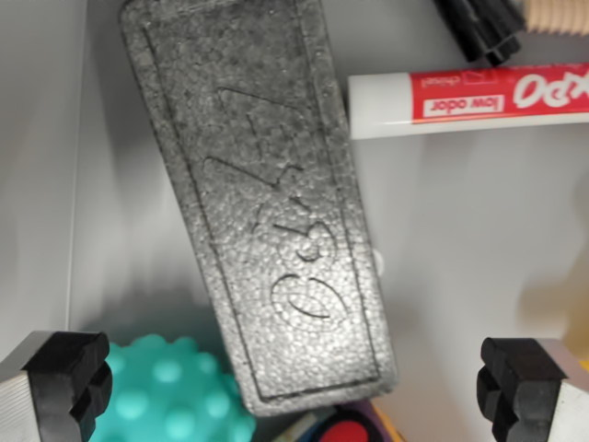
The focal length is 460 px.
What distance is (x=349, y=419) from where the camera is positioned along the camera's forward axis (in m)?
0.156

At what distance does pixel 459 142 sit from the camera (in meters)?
0.150

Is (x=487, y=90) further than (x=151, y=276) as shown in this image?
No

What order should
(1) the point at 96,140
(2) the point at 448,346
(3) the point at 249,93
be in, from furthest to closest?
1. (2) the point at 448,346
2. (1) the point at 96,140
3. (3) the point at 249,93

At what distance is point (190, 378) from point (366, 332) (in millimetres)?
55

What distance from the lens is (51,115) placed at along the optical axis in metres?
0.139

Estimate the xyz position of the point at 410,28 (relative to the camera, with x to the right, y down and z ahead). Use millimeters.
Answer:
(32, -57, 138)

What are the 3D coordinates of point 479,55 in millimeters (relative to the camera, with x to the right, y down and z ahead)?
(50, -47, 131)

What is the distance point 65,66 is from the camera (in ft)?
0.447

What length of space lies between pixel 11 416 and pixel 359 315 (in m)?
0.091

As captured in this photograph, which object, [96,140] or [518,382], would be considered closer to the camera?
[518,382]

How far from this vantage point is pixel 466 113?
5.14 inches

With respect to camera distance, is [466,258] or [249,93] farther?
[466,258]

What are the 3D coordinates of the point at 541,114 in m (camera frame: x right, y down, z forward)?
(0.067, -0.030, 0.131)

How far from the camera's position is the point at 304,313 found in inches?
5.49

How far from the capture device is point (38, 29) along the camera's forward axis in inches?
4.94

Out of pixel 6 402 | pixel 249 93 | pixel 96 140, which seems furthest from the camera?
pixel 96 140

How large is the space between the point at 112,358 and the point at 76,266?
0.118ft

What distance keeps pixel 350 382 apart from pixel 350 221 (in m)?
0.054

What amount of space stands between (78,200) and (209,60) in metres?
0.069

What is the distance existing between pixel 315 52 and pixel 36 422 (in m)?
0.101

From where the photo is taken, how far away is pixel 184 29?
114 mm

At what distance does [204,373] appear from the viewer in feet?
0.473
